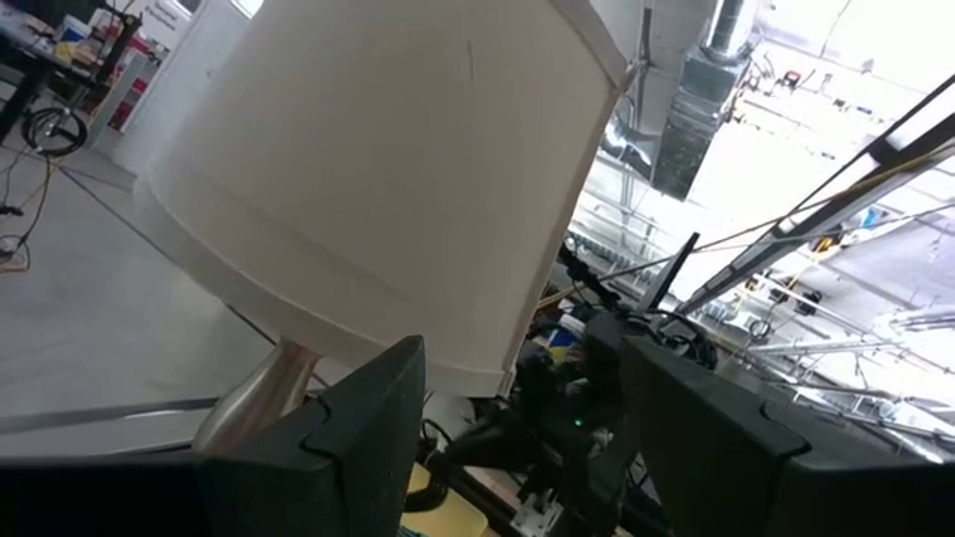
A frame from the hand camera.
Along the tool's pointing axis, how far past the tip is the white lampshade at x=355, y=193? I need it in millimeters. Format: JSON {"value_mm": 110}
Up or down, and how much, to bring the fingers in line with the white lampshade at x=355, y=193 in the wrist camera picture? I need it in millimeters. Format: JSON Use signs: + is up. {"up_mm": 17}
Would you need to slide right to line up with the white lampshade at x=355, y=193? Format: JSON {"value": false}
